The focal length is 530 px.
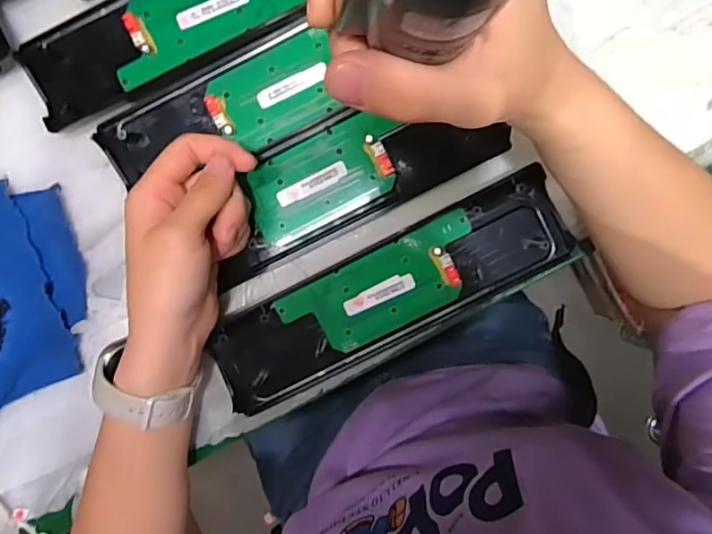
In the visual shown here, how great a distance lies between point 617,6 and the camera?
34.5cm

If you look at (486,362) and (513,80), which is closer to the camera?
(513,80)

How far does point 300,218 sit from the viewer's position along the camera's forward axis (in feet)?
1.163

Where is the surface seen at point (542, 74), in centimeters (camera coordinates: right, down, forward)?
(7.1, -7.3, 20.3)

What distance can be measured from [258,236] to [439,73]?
0.708ft

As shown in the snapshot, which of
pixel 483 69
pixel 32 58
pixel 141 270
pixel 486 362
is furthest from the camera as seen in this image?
pixel 486 362

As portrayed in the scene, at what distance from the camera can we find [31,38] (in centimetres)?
36.2

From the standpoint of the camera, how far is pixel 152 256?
0.276 meters

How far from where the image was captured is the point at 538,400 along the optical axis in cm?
46.9

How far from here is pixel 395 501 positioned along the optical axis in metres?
0.327

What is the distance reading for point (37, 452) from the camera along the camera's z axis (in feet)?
1.242

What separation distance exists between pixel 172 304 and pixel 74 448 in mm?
175

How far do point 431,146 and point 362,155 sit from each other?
45 millimetres

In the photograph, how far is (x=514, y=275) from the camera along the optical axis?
36.2 cm

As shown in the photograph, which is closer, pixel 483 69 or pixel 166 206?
pixel 483 69

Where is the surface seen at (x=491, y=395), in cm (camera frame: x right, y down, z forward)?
(11.9, 11.3, 46.7)

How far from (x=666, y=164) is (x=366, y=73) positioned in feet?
0.600

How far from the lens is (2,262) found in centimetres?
36.9

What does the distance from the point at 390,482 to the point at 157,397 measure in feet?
0.510

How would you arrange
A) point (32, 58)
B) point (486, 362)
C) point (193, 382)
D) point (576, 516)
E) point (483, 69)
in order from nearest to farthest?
point (483, 69) < point (576, 516) < point (193, 382) < point (32, 58) < point (486, 362)

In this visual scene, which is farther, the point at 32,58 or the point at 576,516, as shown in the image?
the point at 32,58

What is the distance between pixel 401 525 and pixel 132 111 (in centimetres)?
31.3

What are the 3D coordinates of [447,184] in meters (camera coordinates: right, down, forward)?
(0.062, -0.056, 0.359)
